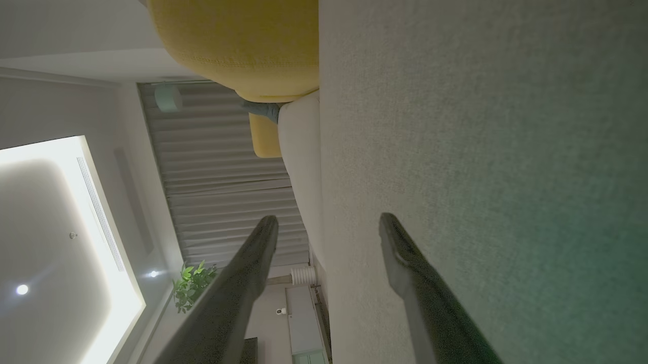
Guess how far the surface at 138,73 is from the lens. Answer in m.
approximately 2.52 m
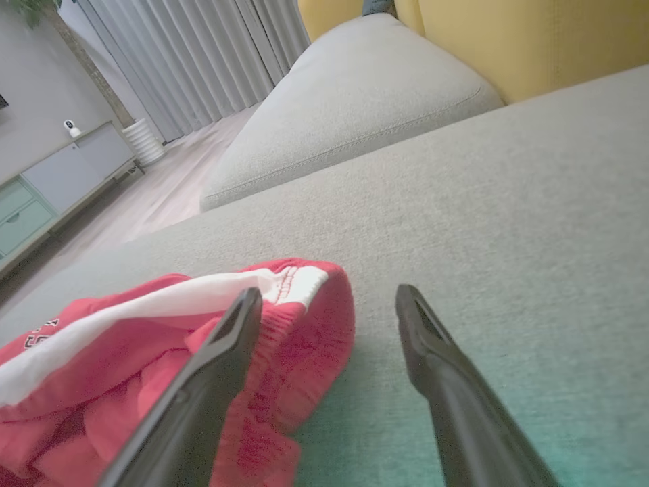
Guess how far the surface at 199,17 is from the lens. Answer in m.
approximately 3.25 m
